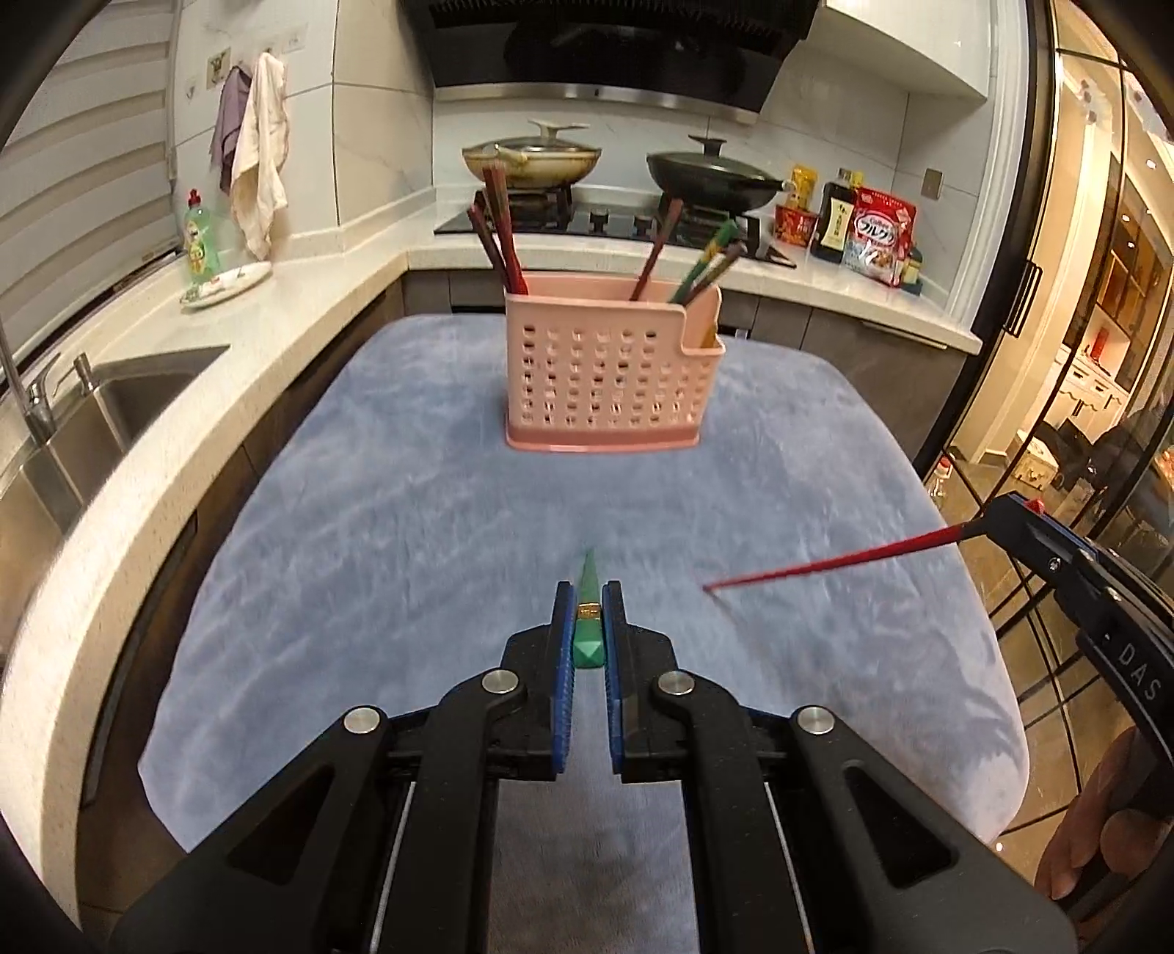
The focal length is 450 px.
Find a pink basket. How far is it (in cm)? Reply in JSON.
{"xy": [605, 372], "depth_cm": 35.6}
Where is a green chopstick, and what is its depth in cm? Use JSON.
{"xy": [727, 230], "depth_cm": 28.2}
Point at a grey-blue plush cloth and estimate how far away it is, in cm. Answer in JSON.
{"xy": [397, 541], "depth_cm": 31.4}
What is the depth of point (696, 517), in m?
0.36
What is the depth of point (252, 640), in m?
0.23
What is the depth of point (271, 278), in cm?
61.0
